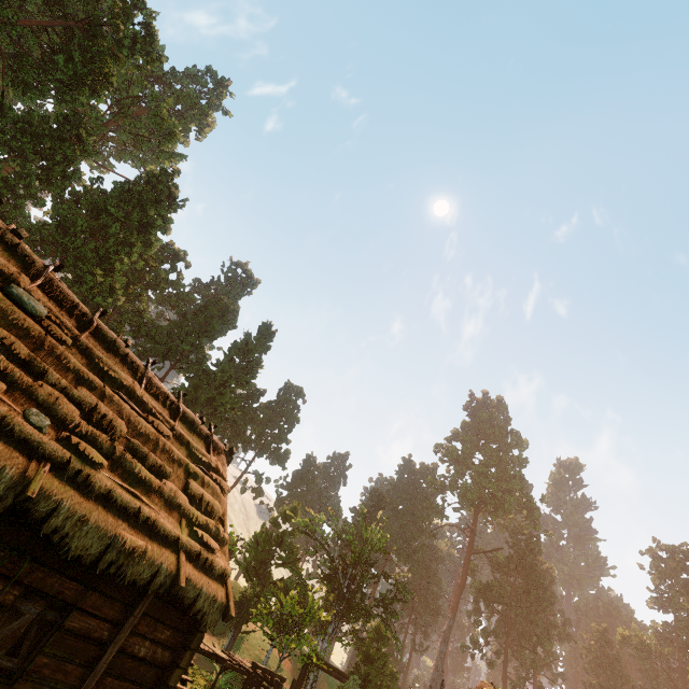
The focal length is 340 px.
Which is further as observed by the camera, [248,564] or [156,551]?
[248,564]

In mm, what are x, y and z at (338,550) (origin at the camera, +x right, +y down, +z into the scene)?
(-945, 32914, 55000)

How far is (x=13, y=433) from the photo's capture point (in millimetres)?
6473

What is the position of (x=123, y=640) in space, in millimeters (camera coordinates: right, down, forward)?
(-4902, 6548, 7633)

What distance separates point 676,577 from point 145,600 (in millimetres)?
74380

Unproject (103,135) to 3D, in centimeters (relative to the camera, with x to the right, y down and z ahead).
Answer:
(-3313, -2883, 4744)

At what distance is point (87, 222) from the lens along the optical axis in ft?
105

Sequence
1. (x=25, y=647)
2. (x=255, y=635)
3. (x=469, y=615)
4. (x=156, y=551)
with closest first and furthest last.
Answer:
(x=25, y=647) < (x=156, y=551) < (x=255, y=635) < (x=469, y=615)

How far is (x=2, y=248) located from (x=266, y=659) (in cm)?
3086

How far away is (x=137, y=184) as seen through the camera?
36.3 metres

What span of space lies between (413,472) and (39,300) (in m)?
70.2

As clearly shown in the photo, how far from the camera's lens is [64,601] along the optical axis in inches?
272

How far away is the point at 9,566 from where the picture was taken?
6.27 metres

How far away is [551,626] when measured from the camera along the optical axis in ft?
158

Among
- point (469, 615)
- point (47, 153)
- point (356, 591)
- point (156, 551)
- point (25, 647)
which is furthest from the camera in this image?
point (469, 615)

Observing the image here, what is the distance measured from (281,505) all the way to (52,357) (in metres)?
60.6

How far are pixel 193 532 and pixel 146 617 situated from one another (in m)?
2.09

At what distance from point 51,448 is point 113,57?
38.9m

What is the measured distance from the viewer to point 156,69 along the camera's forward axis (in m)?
49.8

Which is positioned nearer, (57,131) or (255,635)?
(57,131)

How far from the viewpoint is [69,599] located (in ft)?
22.8

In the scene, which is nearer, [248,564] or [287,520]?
[248,564]

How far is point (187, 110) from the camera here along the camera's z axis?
5397 centimetres
